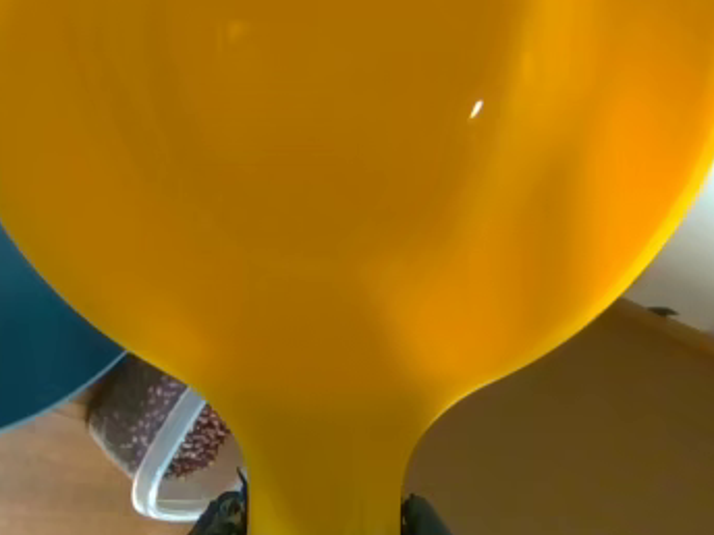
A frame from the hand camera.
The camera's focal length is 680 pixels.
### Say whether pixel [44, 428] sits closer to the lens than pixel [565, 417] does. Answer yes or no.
Yes

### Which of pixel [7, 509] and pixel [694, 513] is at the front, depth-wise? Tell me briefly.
Pixel [7, 509] is the nearer one.

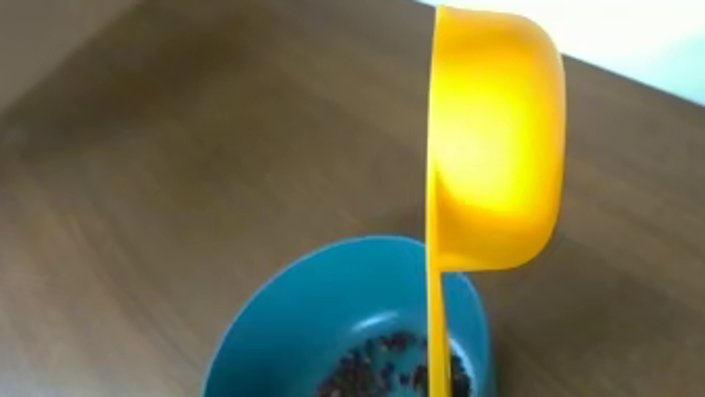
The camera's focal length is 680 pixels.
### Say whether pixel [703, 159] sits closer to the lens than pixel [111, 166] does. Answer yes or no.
Yes

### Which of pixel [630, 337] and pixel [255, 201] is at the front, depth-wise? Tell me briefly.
Pixel [630, 337] is the nearer one.

